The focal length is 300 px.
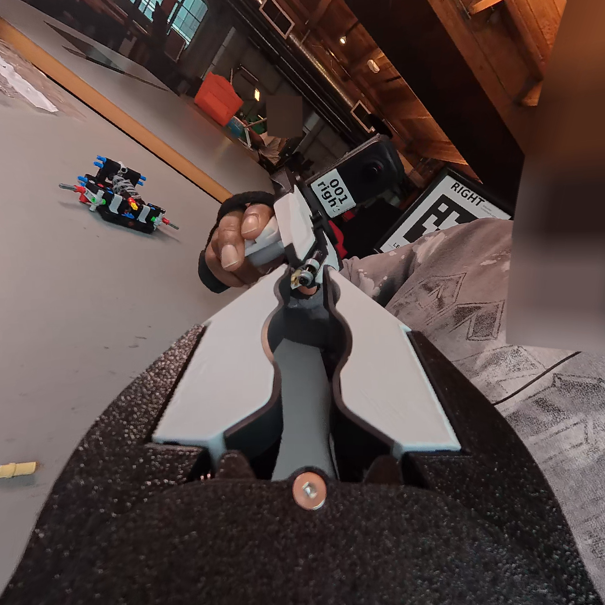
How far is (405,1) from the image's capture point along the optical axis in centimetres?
305.1

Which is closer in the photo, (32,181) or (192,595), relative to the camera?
(192,595)

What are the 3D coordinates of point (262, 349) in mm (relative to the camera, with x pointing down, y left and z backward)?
(14, 12, -87)

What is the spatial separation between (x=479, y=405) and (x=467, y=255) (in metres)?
0.307

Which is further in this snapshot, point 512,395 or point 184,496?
point 512,395

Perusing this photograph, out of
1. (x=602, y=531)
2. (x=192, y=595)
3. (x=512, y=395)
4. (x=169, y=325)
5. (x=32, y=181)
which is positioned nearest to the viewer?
(x=192, y=595)

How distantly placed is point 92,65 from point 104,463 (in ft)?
3.132

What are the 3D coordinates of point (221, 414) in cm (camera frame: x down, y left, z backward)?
(2.6, 1.9, -6.9)

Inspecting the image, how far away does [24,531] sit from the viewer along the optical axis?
0.125 metres

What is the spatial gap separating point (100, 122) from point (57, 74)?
103 mm

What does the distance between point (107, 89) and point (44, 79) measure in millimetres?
157

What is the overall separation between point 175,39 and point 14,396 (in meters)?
5.545

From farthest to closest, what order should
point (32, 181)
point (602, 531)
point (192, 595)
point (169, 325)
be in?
1. point (32, 181)
2. point (169, 325)
3. point (602, 531)
4. point (192, 595)

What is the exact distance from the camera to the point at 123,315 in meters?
0.247

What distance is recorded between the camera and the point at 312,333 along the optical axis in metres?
0.434

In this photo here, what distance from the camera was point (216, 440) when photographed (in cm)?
6.4

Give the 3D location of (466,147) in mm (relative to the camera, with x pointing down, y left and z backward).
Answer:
(-2038, -2174, -3864)

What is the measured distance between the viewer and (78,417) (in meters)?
0.169

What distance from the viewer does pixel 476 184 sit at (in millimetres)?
752

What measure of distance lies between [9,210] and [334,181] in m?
0.275

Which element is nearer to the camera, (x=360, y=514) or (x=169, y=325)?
(x=360, y=514)

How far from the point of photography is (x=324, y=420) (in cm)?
32.5

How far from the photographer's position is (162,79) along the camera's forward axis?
3.055 m
